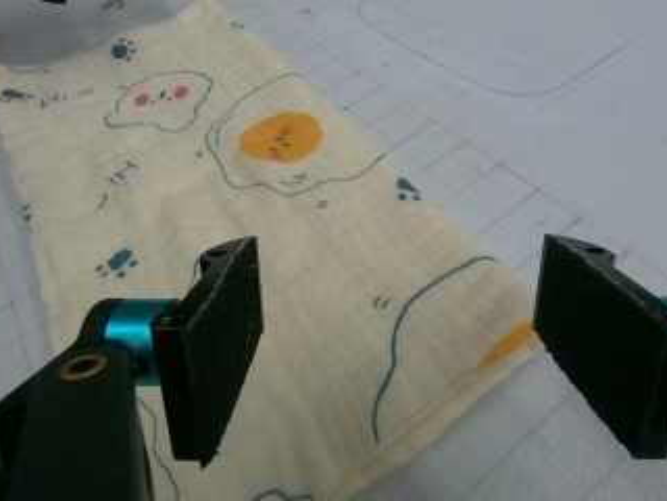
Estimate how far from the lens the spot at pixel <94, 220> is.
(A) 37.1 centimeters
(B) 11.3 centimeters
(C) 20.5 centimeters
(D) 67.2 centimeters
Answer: C
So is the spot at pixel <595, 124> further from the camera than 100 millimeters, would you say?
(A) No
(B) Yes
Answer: B
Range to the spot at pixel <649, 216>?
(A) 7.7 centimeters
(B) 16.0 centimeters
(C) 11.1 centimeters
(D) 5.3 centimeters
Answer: B
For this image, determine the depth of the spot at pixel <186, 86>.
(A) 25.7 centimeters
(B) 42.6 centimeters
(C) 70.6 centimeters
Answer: A
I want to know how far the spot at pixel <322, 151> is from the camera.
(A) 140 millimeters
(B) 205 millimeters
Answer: B
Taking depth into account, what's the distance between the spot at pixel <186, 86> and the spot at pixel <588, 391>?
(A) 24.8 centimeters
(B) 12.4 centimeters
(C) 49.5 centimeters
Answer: A
